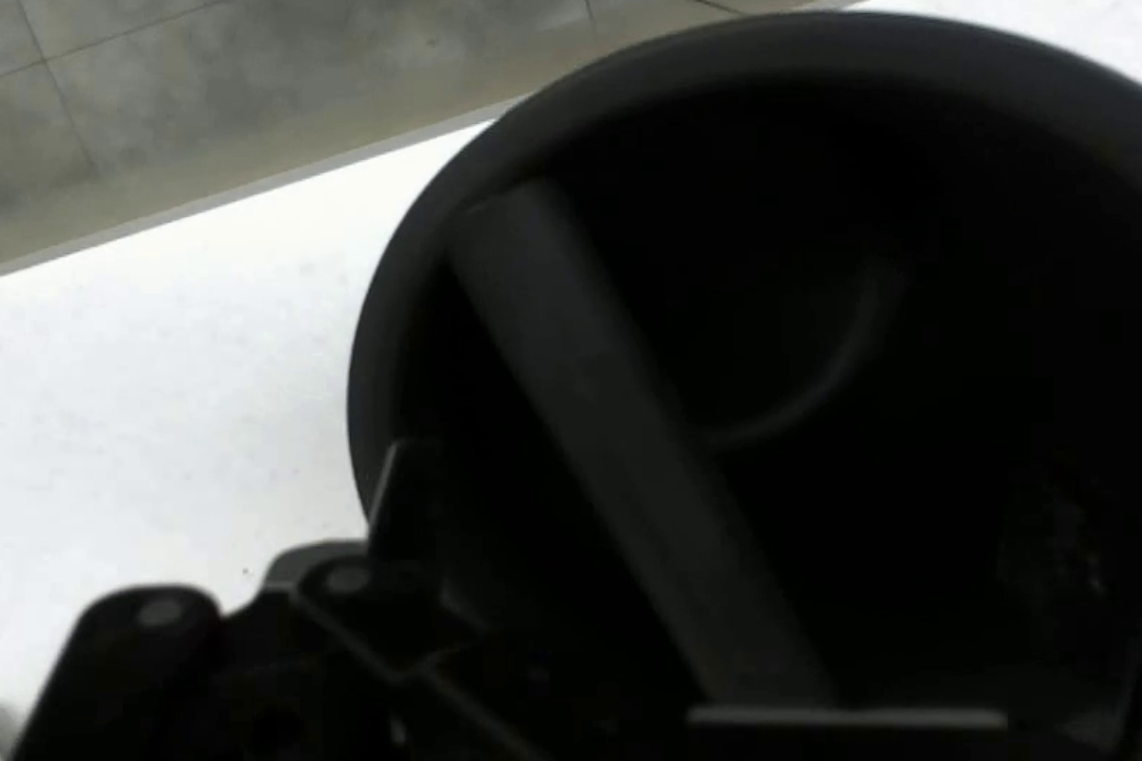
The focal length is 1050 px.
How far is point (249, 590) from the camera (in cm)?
39.6
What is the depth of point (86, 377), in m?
0.367
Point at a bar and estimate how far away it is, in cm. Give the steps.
Pixel: (634, 443)
Endpoints: (586, 497), (690, 436)
Apparent span = sqrt((690 - 586)^2 + (497 - 436)^2) = 121 px
Actual span: about 2.4 cm
Depth = focal length * actual span / apparent span = 1050 * 2.4 / 121 = 20.8 cm
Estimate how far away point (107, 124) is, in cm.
120.4
